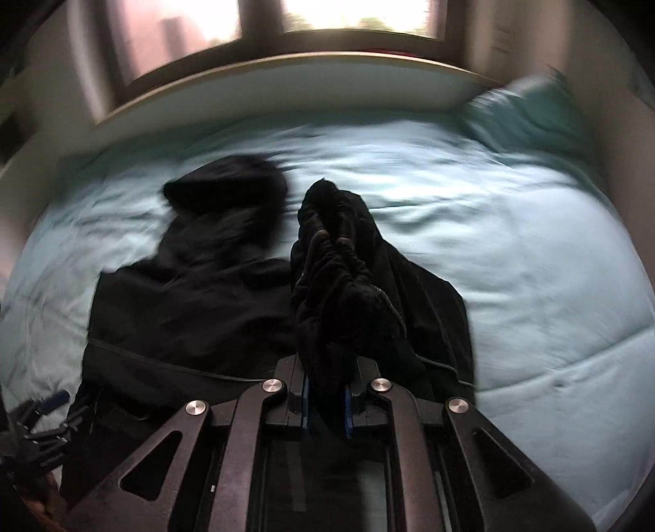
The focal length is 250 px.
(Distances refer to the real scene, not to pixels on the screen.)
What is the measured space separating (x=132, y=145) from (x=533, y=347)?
1135 millimetres

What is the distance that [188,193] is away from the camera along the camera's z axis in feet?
1.35

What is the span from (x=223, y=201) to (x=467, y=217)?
16.94 inches

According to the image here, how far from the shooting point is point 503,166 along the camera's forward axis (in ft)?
1.34

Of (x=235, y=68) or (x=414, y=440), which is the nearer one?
(x=414, y=440)

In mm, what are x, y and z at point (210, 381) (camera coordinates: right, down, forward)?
(-145, 137, 275)

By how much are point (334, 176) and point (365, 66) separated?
31.6 centimetres

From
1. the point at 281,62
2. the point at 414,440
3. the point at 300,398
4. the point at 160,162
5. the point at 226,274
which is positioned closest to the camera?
the point at 414,440

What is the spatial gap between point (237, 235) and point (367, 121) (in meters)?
0.41

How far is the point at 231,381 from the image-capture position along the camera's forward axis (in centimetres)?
27.8

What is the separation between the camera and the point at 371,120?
0.52m

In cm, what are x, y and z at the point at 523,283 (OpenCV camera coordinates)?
(29.6, 1.5, 29.1)

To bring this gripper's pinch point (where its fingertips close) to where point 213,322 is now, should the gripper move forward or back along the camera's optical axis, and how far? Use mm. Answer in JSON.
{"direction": "forward", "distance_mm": 183}

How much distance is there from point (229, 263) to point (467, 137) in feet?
1.97

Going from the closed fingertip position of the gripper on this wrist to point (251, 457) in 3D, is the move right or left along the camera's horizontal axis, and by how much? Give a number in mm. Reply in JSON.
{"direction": "left", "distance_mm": 18}

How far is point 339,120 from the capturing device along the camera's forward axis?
20.80 inches

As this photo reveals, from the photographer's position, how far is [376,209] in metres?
0.42

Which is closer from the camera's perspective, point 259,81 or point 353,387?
point 353,387

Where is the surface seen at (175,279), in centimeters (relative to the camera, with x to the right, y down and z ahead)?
(-24.3, 1.0, 36.1)

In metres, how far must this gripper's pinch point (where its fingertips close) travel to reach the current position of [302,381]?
0.05

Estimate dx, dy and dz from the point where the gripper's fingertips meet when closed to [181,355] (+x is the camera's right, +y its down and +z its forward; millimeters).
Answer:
(-194, 74, 161)

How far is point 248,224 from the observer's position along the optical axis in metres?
0.38

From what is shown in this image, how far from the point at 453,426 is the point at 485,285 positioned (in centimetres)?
33.1

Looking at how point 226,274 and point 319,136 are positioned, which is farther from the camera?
point 319,136

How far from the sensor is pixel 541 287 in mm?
273

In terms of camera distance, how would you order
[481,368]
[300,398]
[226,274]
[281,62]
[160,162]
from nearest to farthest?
[300,398] → [481,368] → [226,274] → [281,62] → [160,162]

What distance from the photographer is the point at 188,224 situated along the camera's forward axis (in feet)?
1.32
